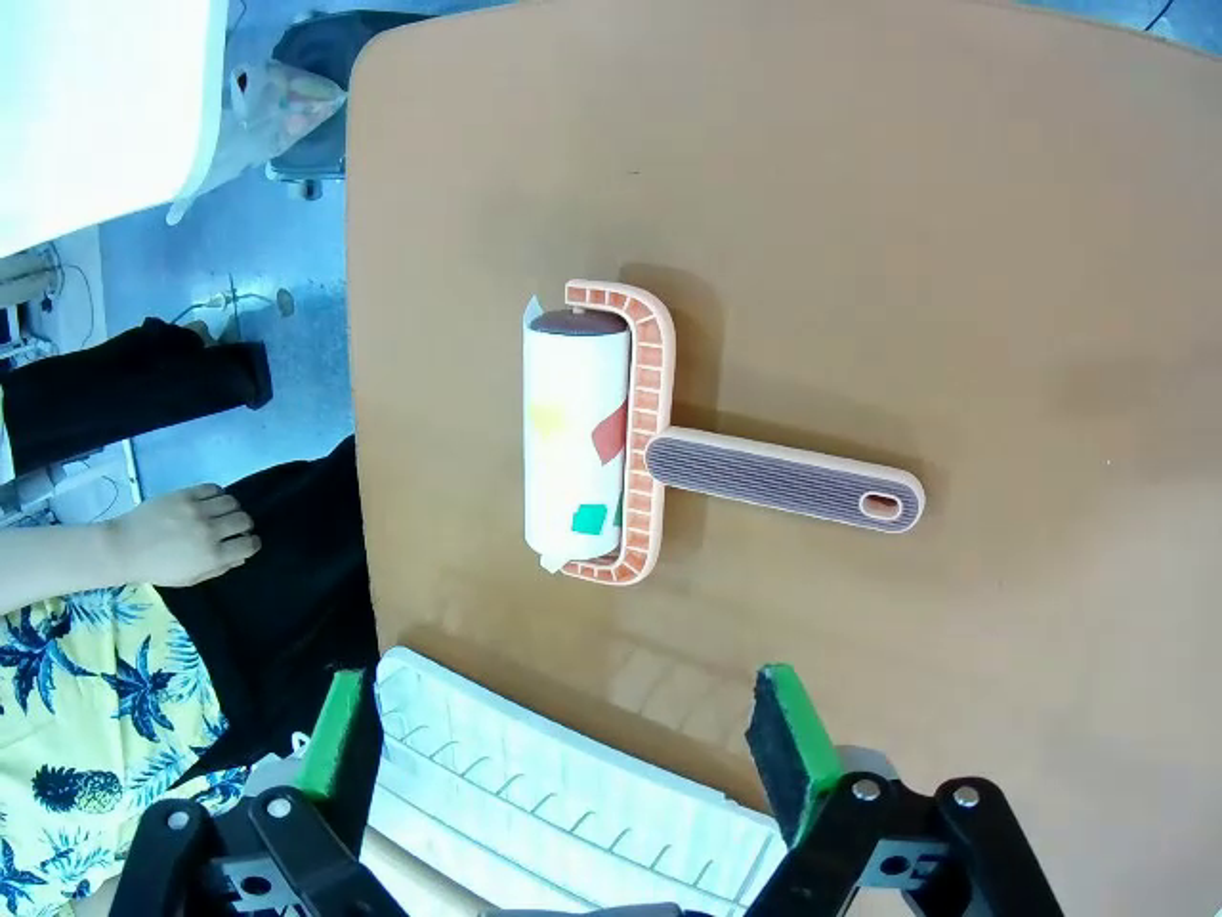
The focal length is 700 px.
The white roll length? Tell me briefly.
Answer:
Around 0.105m long.
Please work out how wide the white roll is. Tell me briefly.
Answer:
It measures about 0.042m.
Tell me the distance between the white roll at 575,358 and the lint roller at 659,457. Tell me briefly.
Answer:
roughly 0.054m
